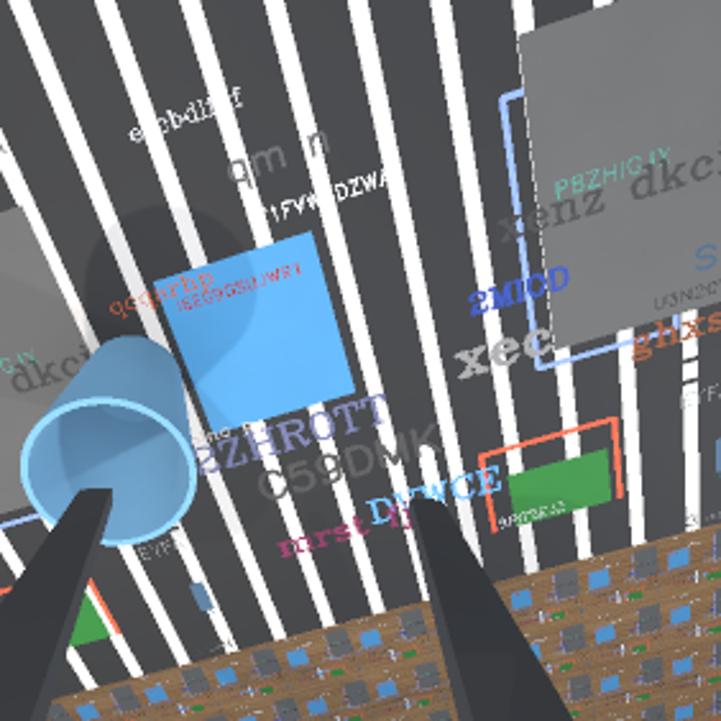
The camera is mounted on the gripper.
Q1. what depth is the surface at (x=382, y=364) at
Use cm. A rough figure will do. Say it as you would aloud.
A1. Forty centimetres.

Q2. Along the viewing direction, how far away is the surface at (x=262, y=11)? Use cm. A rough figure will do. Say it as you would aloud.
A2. Thirty-three centimetres.

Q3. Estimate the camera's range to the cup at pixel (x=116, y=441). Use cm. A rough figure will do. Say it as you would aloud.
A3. Thirty-seven centimetres.

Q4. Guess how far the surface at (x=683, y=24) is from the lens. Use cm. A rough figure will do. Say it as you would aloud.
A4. Thirty-six centimetres.

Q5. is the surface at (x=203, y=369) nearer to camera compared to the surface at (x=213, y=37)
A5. No.

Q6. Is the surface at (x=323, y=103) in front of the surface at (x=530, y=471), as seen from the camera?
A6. Yes.

